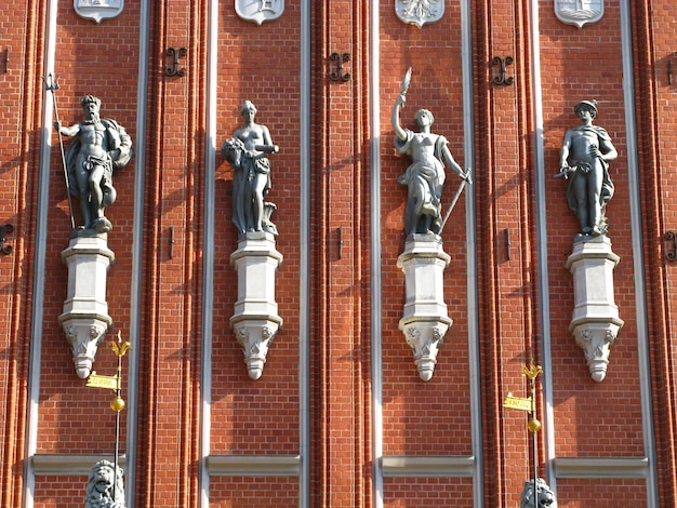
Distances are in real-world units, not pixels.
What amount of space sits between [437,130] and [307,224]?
80.8 inches

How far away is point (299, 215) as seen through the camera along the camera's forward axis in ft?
71.9

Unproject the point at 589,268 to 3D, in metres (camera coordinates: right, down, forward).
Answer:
(3.04, 0.18, 21.48)

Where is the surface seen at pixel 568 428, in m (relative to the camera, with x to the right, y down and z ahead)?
(2.74, 2.08, 21.17)

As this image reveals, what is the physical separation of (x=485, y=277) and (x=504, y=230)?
625 mm

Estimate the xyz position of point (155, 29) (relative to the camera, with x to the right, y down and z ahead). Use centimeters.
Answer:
(-233, -285, 2256)

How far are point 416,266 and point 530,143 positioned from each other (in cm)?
224

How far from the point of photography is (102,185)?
71.2ft

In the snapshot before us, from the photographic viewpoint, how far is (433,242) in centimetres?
2159

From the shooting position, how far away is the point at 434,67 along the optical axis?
2255 cm

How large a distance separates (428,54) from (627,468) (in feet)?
19.0

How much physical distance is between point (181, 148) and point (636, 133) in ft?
18.7

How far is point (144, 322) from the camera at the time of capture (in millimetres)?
21391

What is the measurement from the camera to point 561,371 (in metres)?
21.4

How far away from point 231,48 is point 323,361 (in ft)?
14.1

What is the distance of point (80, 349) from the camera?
21125 millimetres

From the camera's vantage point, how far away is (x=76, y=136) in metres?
22.0

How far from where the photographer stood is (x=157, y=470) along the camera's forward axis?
68.0 ft
